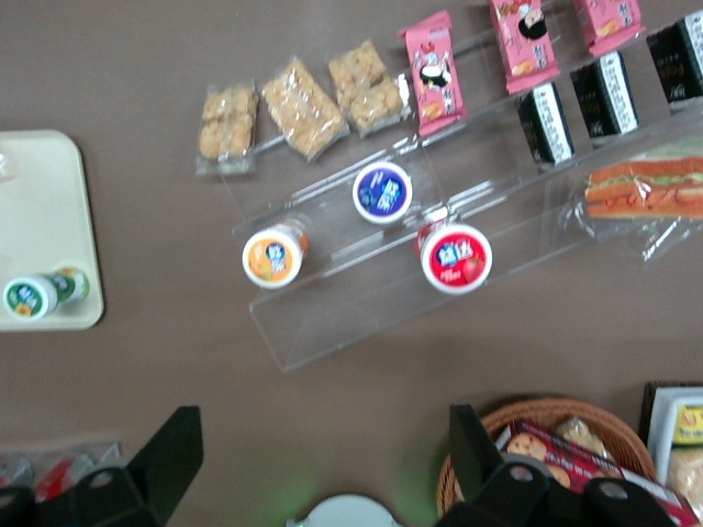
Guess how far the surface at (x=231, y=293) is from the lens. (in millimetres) 585 millimetres
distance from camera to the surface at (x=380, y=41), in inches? 20.4 inches
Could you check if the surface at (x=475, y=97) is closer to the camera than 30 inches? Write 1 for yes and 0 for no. 1
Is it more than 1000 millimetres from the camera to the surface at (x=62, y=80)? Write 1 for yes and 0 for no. 0
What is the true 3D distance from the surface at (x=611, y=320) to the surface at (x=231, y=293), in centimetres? 52.4 centimetres
